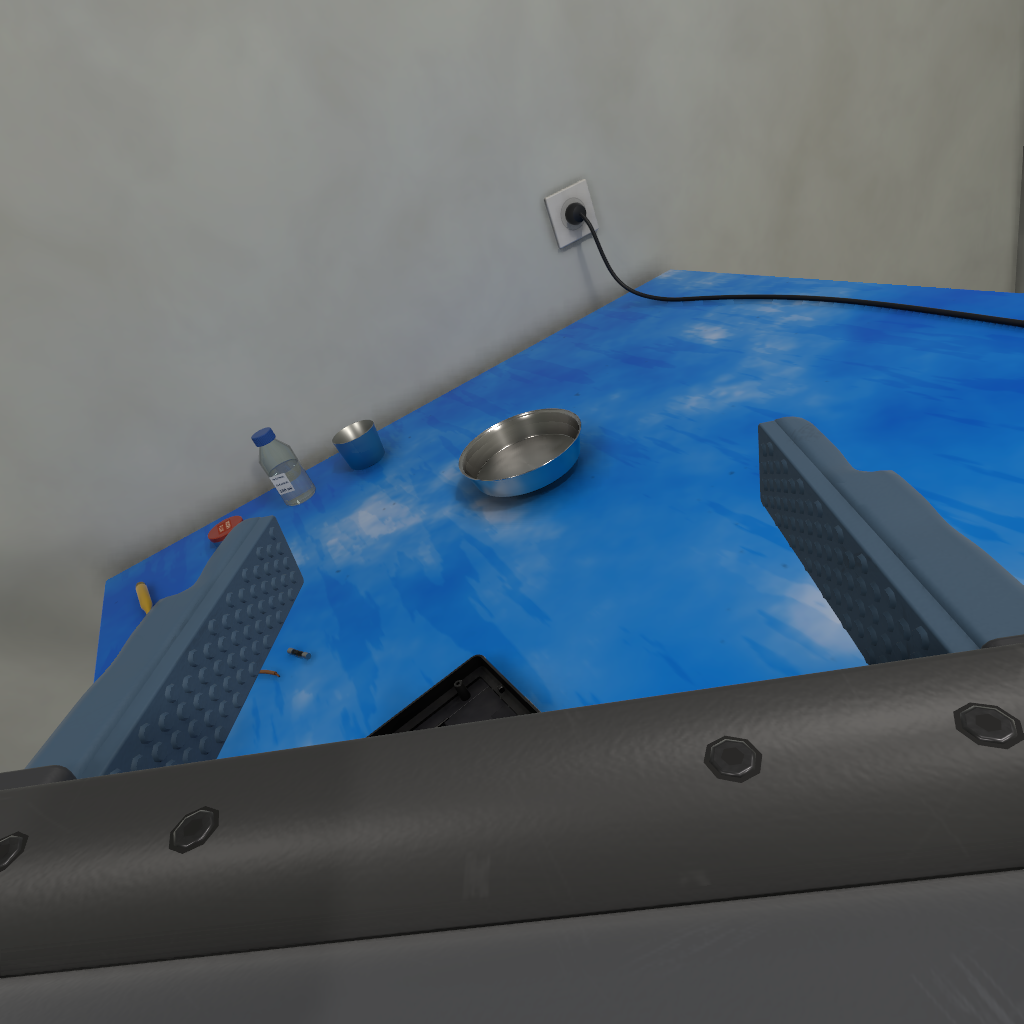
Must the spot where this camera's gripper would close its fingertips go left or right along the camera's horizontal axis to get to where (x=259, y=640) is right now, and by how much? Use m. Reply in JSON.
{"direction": "left", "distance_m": 0.054}

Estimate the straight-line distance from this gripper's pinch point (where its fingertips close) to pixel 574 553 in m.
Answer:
0.473

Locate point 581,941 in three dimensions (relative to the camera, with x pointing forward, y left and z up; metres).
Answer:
(0.046, -0.005, -0.030)

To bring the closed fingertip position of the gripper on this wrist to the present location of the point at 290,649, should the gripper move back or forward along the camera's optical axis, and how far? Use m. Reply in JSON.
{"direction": "forward", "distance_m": 0.492}

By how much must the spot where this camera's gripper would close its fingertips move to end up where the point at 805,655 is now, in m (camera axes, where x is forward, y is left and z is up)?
(0.289, -0.197, -0.098)

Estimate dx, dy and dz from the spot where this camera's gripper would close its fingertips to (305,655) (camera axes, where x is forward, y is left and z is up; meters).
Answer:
(0.476, 0.199, -0.139)

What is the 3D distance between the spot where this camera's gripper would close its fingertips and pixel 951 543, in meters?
0.086

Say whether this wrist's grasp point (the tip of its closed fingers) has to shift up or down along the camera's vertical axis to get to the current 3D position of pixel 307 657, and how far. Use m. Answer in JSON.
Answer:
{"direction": "down", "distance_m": 0.141}

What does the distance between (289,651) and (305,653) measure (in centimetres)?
2.4

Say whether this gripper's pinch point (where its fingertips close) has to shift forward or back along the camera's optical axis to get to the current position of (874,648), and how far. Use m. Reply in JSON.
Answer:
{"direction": "back", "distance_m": 0.053}

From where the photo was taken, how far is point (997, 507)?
486mm

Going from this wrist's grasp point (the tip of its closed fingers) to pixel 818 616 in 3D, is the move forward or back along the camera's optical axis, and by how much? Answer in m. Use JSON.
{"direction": "forward", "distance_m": 0.311}

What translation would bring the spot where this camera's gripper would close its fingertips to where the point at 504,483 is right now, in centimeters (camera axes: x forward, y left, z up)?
(55.4, 0.9, 3.0)

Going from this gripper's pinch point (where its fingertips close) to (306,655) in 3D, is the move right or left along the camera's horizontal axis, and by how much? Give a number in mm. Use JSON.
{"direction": "left", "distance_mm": 198}

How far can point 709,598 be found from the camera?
0.514 m

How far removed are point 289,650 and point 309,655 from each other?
0.027m

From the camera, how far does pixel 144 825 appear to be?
0.064 m

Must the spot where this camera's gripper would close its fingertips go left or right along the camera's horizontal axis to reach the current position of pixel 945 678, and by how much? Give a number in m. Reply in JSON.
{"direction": "right", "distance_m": 0.038}

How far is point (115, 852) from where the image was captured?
62 mm
